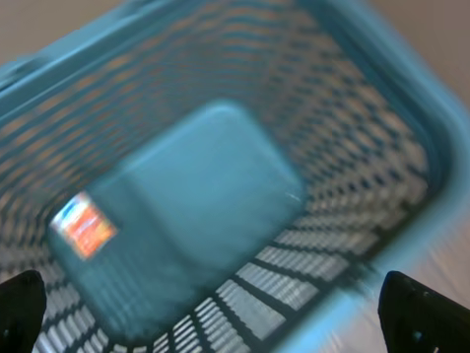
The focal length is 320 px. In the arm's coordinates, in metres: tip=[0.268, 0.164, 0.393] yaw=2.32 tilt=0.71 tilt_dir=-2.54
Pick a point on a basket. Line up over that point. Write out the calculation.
Basket: at (266, 144)
Going straight down, the gripper lands at: (172, 261)
Offset right in the picture ≈ 0.143 m
Offset up in the picture ≈ 0.182 m
Picture right, in the arm's axes = (cos(yaw), sin(yaw)) = (cos(2.32), sin(2.32)) = (-0.681, 0.732)
Picture up, in the arm's axes = (-sin(yaw), cos(yaw)) = (-0.732, -0.681)
Move = offset right · picture right + offset up · picture up = 0.143 · (-0.681, 0.732) + 0.182 · (-0.732, -0.681) = (-0.231, -0.019) m
Target = tip + move = (0.268, 0.164) + (-0.231, -0.019) = (0.037, 0.145) m
Distance to move = √((-0.231)² + (-0.019)²) = 0.232 m
Lined up before moving (within 0.02 m)? 0.232 ≥ 0.02, so no
